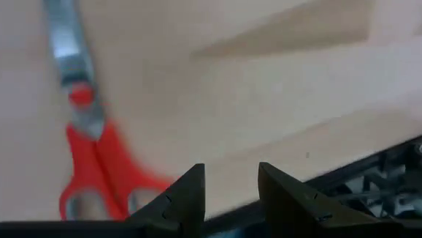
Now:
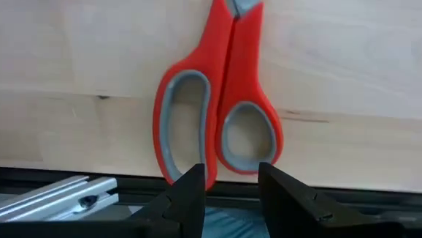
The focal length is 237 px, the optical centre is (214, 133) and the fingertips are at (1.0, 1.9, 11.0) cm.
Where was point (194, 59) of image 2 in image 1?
[76, 184]
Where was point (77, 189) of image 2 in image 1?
out of view
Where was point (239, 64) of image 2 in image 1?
[118, 167]
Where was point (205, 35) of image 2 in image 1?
[76, 166]
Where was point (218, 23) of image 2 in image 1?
[82, 153]
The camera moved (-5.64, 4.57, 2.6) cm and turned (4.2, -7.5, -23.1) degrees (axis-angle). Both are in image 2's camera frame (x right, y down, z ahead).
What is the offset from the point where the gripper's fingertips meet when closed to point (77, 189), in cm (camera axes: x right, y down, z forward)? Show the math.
Match in image 1: out of view, so can't triangulate
Depth ~ 15.5 cm
Right of the camera = (x - centre x) * depth / focal length = (77 - 214) * 15.5 / 237 = -9.0 cm
Down from the camera = (y - centre y) * depth / focal length = (189 - 133) * 15.5 / 237 = 3.7 cm
Offset = (right, down, depth) - fingertips = (-9.0, 3.7, 15.5) - (1.0, 1.9, 11.0) = (-10.0, 1.8, 4.5) cm
If I closed now, would that point be between the fingertips? no
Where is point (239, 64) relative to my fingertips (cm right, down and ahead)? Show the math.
Match in image 1: (118, 167)
Lens distortion: small
With the camera's turn undone = (118, 167) rotated by (-4.2, 7.5, 23.1) degrees = (143, 149)
Parallax in x = 143 - 239 = -96 px
Pixels from centre = 143 - 214 = -71 px
Depth = (focal length * move right - pixels from centre * move ahead) / parallax = (237 * (-5.64) - (-71) * 2.6) / (-96) = (-1336.68 - (-184.6)) / (-96) = -1152.08 / (-96) = 12.0 cm
Right of the camera = (x - centre x) * depth / focal length = (239 - 214) * 12.0 / 237 = 1.3 cm
Down from the camera = (y - centre y) * depth / focal length = (64 - 133) * 12.0 / 237 = -3.5 cm
Offset = (right, down, depth) - fingertips = (1.3, -3.5, 12.0) - (1.0, 1.9, 11.0) = (0.3, -5.4, 1.0) cm
If I closed now, would that point be between the fingertips? no
